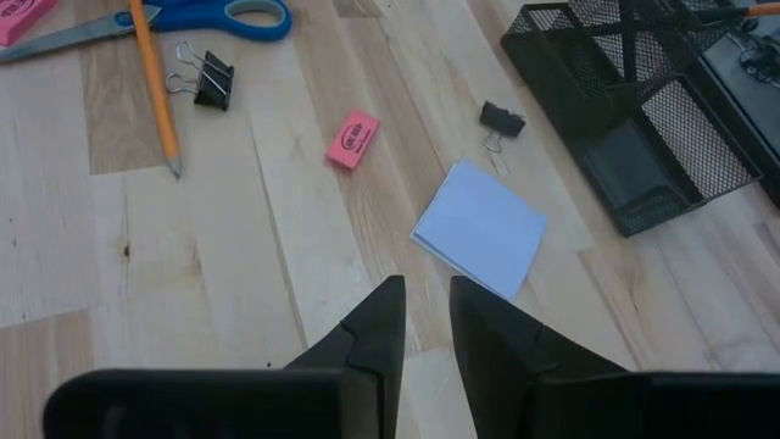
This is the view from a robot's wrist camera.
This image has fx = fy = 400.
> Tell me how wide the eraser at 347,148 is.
around 2.2 centimetres
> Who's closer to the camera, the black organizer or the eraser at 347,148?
the eraser
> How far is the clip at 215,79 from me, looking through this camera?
around 25.0 centimetres
